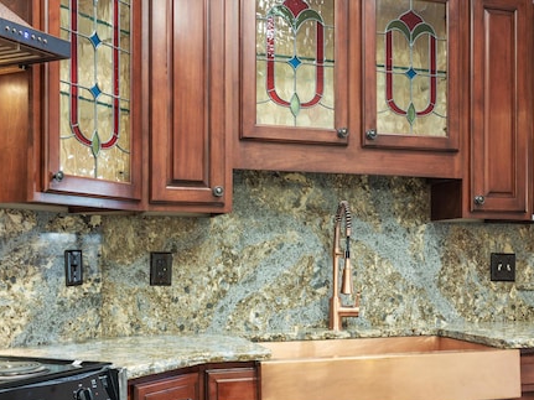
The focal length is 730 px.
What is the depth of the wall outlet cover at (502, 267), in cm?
320.9
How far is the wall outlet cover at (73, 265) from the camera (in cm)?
254.9
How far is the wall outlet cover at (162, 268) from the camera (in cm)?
275.2
